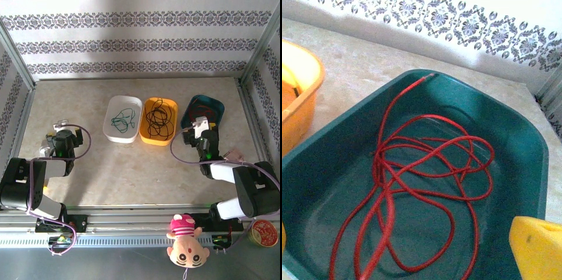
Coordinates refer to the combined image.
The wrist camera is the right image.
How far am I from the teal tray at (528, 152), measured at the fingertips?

20 cm.

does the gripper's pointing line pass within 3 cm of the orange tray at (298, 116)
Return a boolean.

False

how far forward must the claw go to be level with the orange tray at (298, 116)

11 cm.

